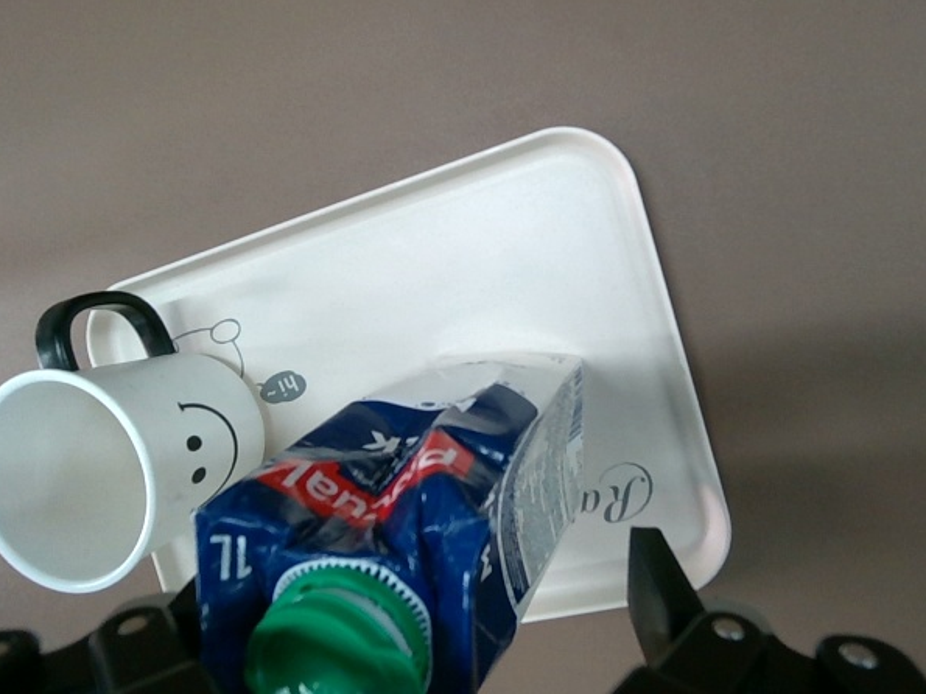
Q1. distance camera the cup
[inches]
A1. approx. 11.9 in

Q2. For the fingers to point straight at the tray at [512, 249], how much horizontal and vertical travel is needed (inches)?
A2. 0.8 in to the right, then 3.1 in up

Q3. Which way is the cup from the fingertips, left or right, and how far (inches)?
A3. 7.2 in to the left

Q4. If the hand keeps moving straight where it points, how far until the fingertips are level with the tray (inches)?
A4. approx. 5.1 in

